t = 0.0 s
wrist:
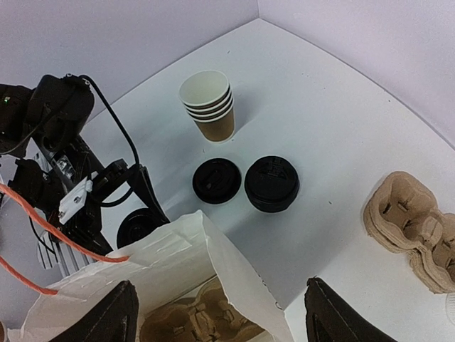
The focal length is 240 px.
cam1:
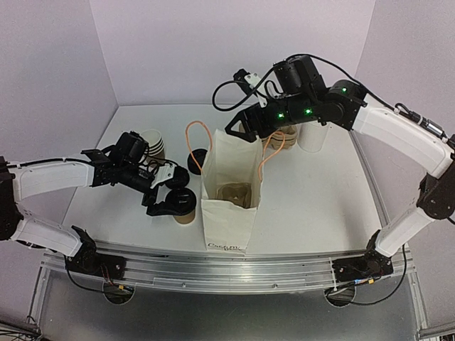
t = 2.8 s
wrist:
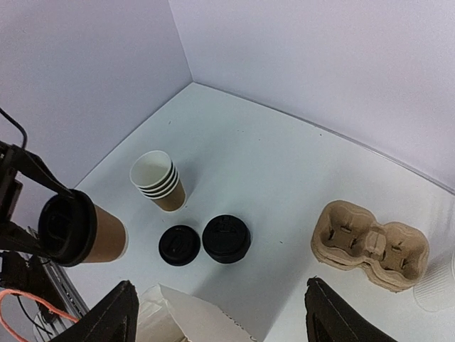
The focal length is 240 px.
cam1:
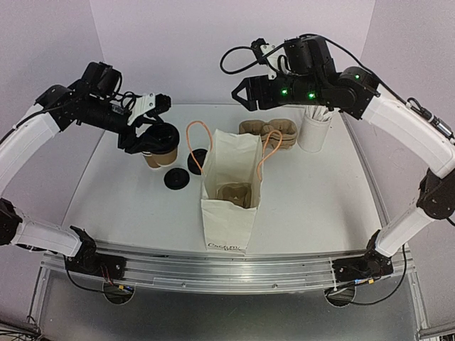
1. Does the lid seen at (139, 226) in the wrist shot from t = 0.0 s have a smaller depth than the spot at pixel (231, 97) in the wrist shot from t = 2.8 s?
Yes
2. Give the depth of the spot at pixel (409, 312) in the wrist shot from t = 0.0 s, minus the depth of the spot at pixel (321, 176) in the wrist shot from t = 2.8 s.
-25.3 cm
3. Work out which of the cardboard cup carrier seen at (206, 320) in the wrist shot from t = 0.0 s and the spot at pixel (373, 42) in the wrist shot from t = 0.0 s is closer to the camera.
The cardboard cup carrier seen at (206, 320) in the wrist shot from t = 0.0 s
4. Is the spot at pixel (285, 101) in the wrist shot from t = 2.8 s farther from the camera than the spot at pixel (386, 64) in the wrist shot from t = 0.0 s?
Yes
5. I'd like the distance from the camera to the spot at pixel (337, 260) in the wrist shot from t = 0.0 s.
34.6 cm
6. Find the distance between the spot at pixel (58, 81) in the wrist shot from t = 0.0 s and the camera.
21.7 cm
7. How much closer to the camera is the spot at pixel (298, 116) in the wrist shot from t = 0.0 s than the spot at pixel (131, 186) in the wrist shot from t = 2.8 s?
12.7 cm
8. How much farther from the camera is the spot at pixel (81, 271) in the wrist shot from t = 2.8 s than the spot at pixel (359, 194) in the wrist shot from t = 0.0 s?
10.0 cm
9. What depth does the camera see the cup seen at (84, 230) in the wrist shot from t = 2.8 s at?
21.9 cm
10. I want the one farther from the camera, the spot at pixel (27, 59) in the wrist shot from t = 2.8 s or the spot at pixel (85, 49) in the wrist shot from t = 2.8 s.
The spot at pixel (85, 49) in the wrist shot from t = 2.8 s
